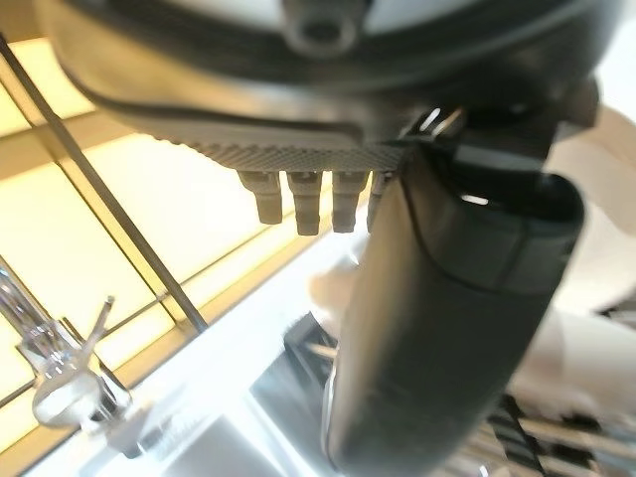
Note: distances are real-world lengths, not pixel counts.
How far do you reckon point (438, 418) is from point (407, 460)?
24 mm.
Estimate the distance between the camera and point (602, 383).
133 mm.
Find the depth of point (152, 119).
61 mm.
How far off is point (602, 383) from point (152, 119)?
191 mm.
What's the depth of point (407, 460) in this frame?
89 mm.
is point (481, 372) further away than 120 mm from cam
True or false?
False.
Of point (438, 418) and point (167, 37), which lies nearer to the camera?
Point (167, 37).
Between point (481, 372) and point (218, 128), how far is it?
74 mm.
